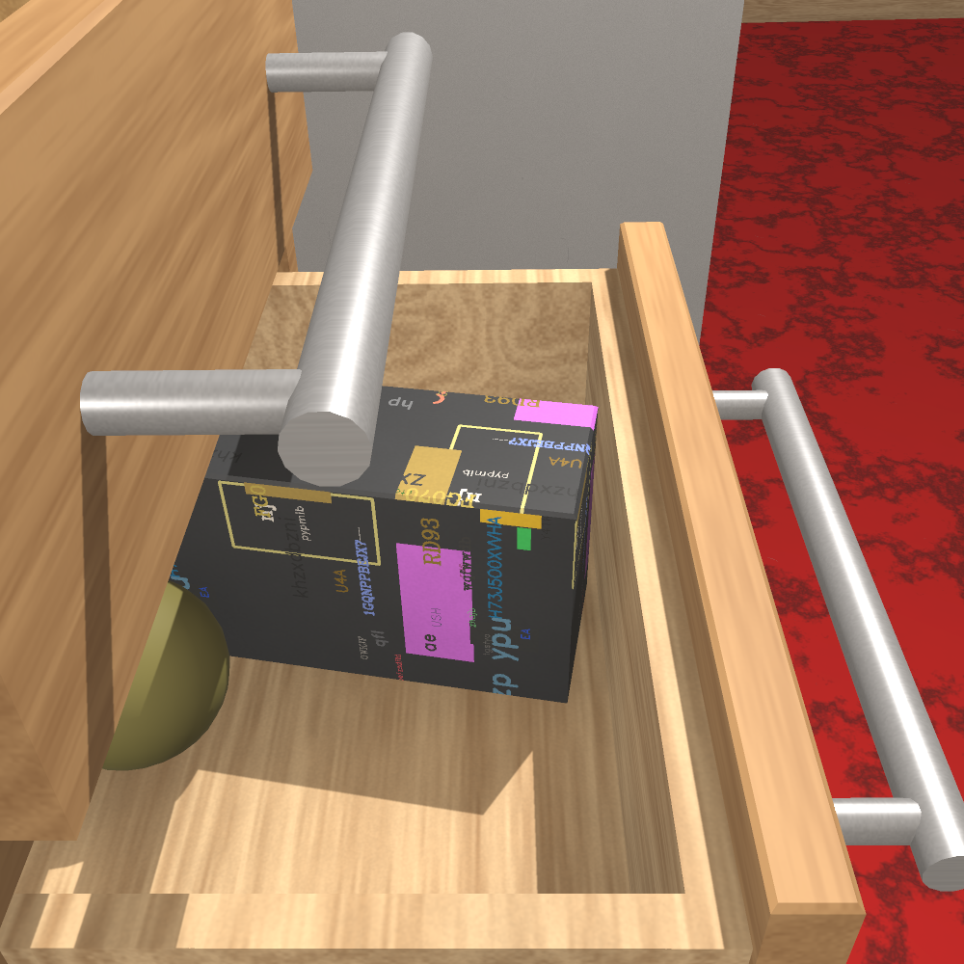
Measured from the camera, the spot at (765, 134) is 2762 mm away.
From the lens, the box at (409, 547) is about 226 mm away.
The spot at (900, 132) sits 2756 mm from the camera.
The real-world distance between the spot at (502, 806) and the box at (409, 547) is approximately 60 mm.
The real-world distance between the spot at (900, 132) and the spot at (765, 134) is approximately 356 mm.
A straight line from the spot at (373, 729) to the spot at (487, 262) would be 538 mm long.
